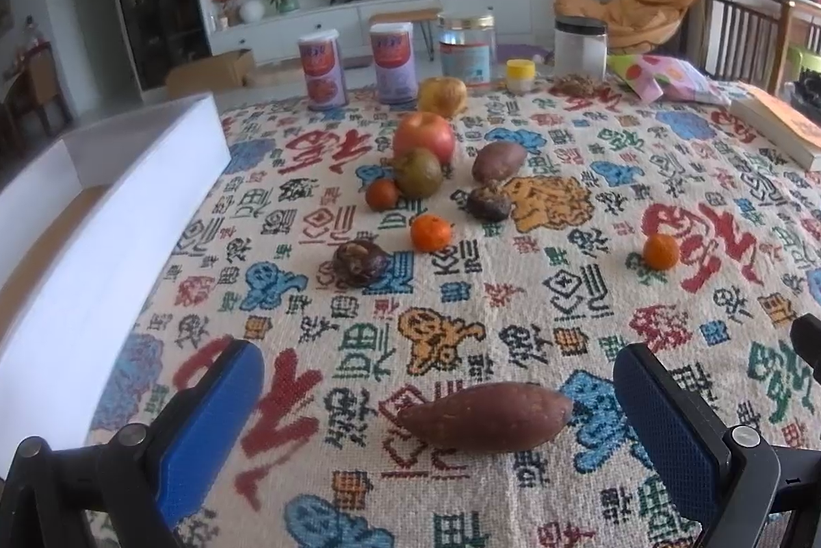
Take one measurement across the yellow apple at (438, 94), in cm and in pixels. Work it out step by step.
Real size ≈ 6.8 cm
Opposite edges: (419, 90), (467, 102)
Size in the image = √((467 − 419)² + (102 − 90)²) = 49 px
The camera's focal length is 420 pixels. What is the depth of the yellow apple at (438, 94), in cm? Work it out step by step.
Distance = focal length × real size ÷ size in the image = 420 × 6.8 ÷ 49 = 58.3 cm
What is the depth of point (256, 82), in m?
2.618
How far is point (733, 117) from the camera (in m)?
0.558
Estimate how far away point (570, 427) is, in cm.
22.1
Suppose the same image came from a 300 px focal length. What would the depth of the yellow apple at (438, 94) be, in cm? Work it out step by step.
Distance = focal length × real size ÷ size in the image = 300 × 6.8 ÷ 49 = 41.6 cm
